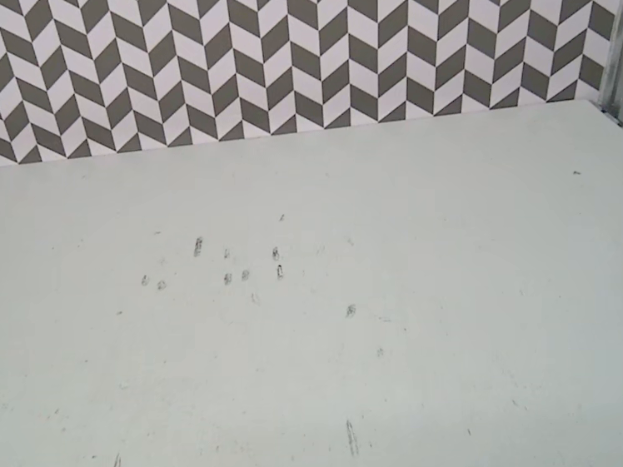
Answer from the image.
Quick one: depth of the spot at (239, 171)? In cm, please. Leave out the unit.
39.4
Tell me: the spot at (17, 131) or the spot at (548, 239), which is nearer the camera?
spot at (548, 239)
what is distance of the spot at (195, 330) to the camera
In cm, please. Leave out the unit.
27.1
